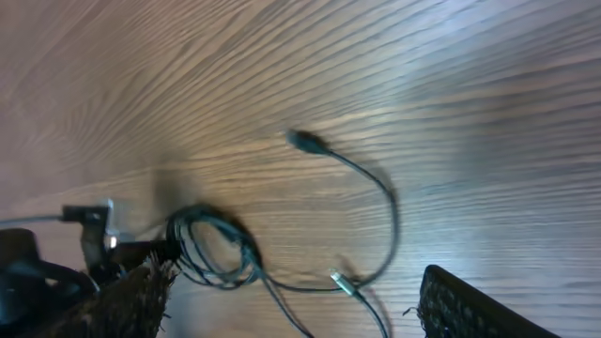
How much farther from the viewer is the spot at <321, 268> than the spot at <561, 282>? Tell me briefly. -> 0.113 m more distance.
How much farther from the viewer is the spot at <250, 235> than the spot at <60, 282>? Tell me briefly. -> 0.088 m more distance.
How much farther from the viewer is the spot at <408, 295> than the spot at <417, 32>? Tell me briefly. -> 0.082 m more distance.
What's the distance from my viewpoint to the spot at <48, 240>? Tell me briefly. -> Depth: 0.748 m.
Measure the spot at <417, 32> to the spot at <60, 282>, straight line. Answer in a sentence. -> It comes to 0.392 m.
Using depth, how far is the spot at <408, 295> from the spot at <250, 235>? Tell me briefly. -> About 0.193 m.
